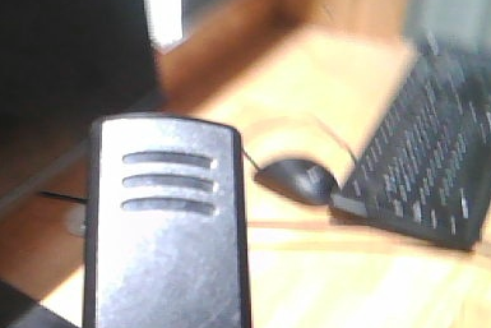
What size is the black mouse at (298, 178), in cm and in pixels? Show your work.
Actual size ≈ 8.2 cm
Edge pixels: (268, 164), (331, 193)
Apparent size = √((331 − 268)² + (193 − 164)²) = 69 px
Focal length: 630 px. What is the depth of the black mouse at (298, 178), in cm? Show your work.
Distance from the camera = focal length × actual size / apparent size = 630 × 8.2 / 69 = 74.9 cm
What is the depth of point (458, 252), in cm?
63.7
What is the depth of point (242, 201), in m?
0.115
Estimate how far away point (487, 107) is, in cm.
78.8
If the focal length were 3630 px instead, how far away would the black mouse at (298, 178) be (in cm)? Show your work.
Distance from the camera = focal length × actual size / apparent size = 3630 × 8.2 / 69 = 431.4 cm
